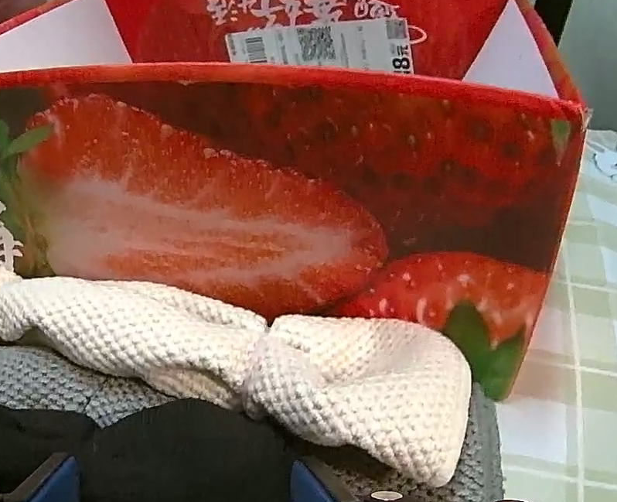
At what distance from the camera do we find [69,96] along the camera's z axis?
0.197 m

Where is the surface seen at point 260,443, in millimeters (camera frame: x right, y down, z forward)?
(-13, 55, 160)

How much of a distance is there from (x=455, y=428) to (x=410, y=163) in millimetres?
81

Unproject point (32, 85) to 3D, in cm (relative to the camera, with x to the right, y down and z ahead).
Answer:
(-10.2, -6.7, 19.8)

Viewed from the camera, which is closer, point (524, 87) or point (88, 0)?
point (524, 87)

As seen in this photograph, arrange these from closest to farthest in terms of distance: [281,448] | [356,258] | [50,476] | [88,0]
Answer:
[50,476], [281,448], [356,258], [88,0]

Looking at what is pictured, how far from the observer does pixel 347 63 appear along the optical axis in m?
0.390

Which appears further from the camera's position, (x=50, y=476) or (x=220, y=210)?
(x=220, y=210)

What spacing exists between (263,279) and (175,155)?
60mm

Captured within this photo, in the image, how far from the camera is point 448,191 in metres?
0.182

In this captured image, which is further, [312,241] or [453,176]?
[312,241]

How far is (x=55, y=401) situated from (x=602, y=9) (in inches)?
50.68

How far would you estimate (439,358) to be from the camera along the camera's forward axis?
186 mm

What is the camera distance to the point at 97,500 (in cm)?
14.6

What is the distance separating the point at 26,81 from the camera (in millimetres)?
198

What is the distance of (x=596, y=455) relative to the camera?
0.205m

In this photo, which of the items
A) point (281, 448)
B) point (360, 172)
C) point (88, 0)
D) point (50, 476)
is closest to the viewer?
point (50, 476)

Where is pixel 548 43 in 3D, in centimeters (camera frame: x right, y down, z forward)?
(10.5, -8.9, 22.0)

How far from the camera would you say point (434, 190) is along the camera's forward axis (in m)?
0.183

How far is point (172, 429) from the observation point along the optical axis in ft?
0.531

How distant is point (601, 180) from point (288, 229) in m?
0.298

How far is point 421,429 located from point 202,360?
0.074m

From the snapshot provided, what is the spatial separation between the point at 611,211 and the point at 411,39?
0.175 m
